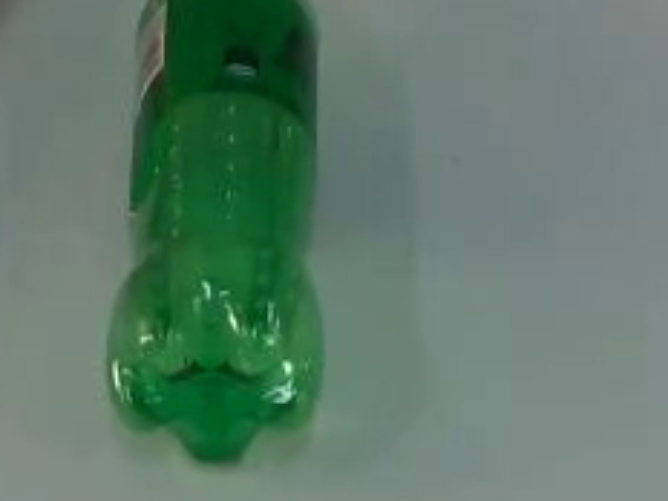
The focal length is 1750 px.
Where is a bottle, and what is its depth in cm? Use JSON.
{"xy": [214, 332], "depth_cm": 47.5}
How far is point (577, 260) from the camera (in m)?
0.55
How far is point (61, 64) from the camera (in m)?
0.63
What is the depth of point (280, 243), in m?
0.49
